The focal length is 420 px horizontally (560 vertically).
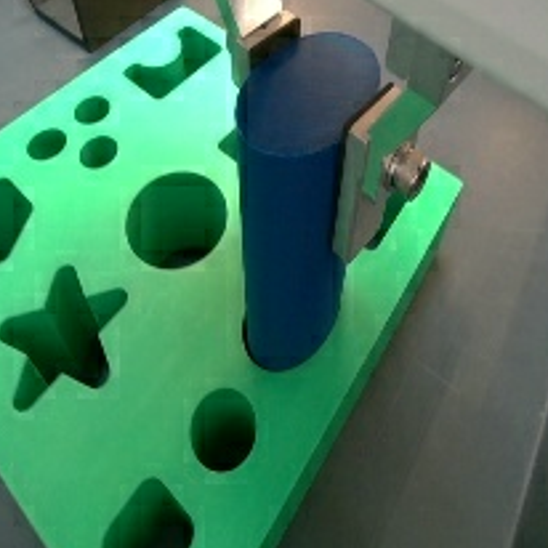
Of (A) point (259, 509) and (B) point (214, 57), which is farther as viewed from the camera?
(B) point (214, 57)

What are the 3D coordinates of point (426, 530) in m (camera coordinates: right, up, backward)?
(0.073, -0.092, -0.197)

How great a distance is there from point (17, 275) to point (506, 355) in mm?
265

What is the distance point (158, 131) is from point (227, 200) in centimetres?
6.1

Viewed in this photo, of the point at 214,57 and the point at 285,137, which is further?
the point at 214,57

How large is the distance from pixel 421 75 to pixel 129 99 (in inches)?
8.46

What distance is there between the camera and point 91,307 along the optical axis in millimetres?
199

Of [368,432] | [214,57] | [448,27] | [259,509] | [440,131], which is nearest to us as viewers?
[448,27]

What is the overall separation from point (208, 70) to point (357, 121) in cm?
19.2

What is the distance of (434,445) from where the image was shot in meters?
0.215

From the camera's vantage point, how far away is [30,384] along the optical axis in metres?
0.183

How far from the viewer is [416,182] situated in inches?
4.21

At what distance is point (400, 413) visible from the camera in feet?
0.732

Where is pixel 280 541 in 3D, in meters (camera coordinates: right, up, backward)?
(0.003, -0.093, -0.192)

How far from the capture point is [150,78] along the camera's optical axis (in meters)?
0.287

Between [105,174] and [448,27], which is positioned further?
[105,174]

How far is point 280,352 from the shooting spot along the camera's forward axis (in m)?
0.171

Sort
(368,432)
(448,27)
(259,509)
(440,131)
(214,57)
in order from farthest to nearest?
(440,131) > (214,57) > (368,432) > (259,509) > (448,27)

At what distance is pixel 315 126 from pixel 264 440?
96mm

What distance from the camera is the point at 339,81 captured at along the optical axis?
0.420 feet

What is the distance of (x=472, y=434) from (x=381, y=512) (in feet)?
0.199

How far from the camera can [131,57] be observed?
285 mm

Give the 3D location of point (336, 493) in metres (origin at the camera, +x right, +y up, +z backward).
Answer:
(0.031, -0.081, -0.204)
